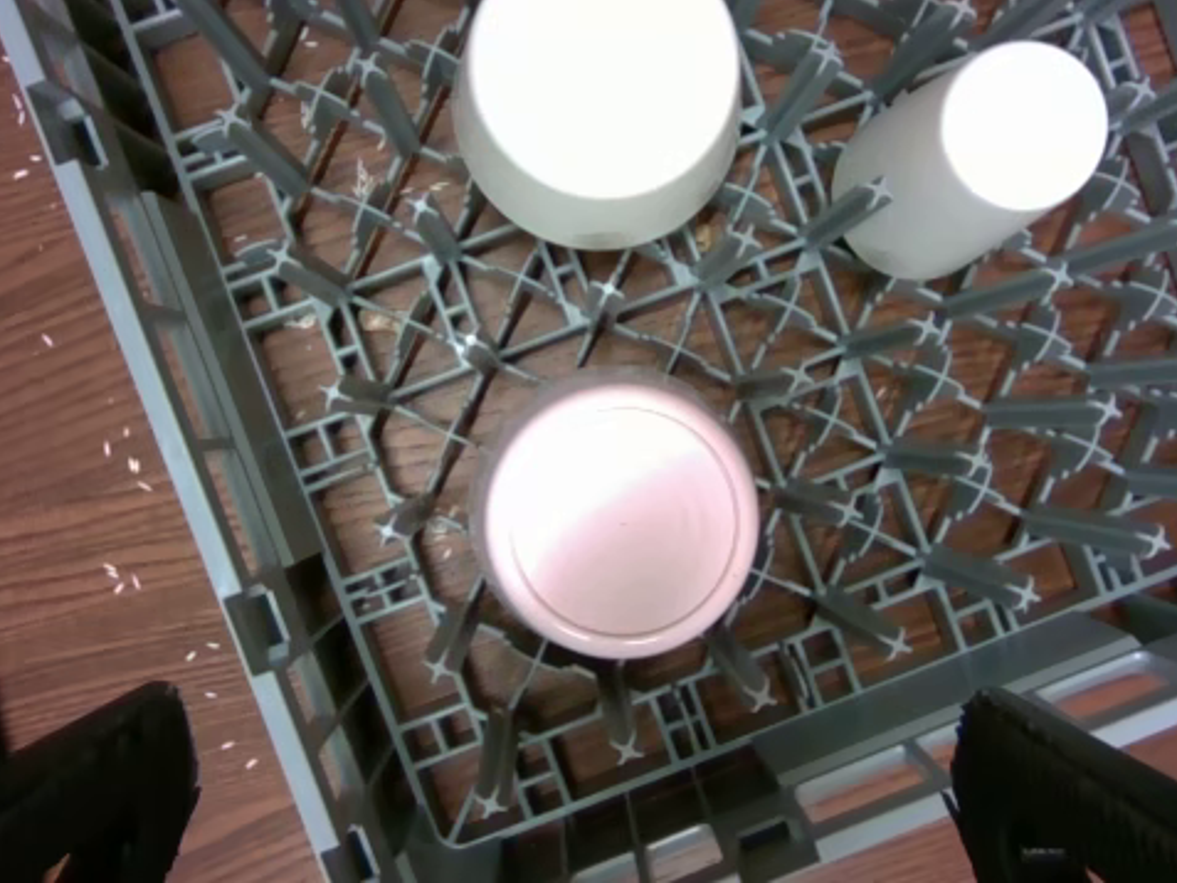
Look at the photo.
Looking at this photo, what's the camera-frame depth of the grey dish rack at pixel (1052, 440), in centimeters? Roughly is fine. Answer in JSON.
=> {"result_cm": 37}
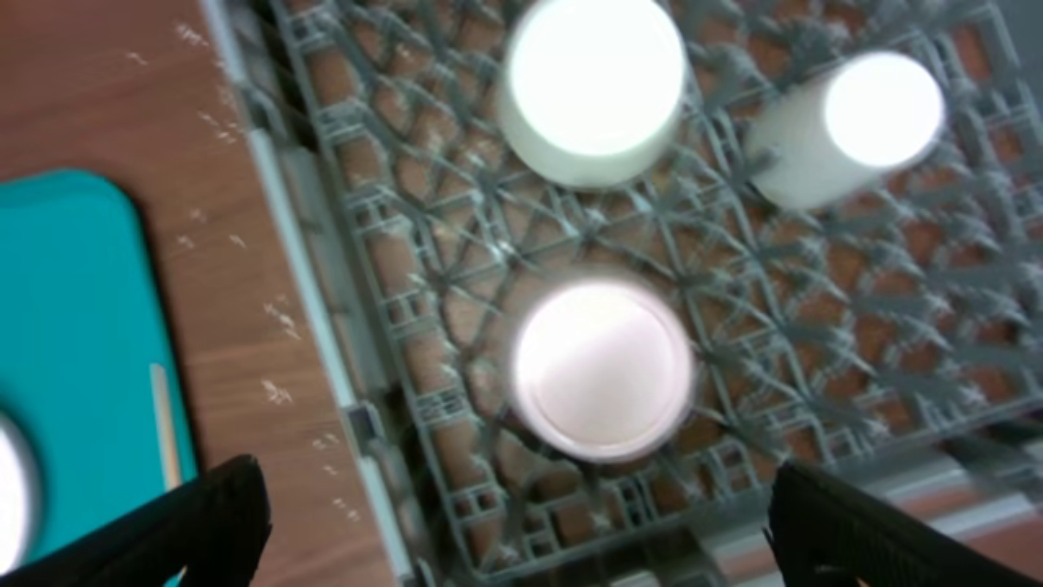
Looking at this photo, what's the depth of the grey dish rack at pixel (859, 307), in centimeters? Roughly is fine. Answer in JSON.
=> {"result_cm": 35}
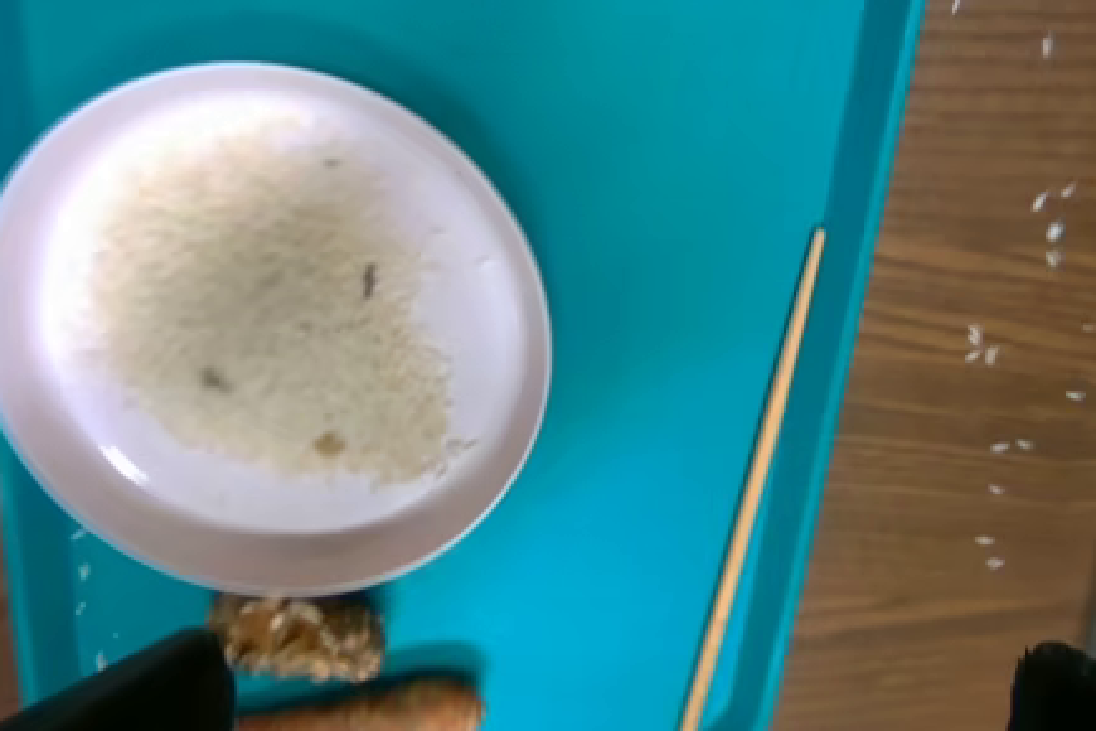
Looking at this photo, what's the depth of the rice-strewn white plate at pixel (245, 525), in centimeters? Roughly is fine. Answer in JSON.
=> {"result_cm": 31}
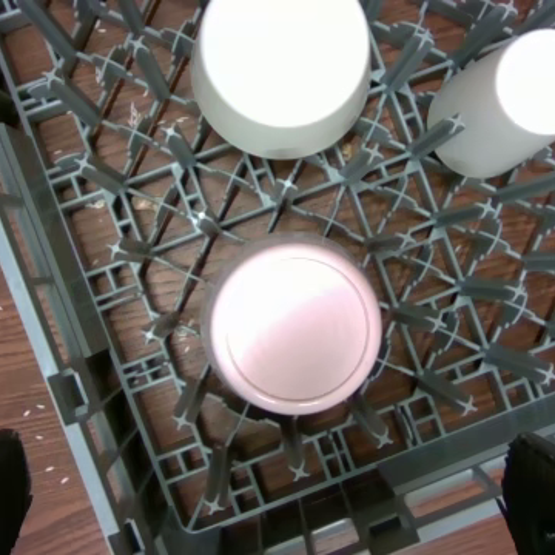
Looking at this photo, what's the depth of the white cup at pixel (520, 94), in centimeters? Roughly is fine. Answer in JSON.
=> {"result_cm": 26}
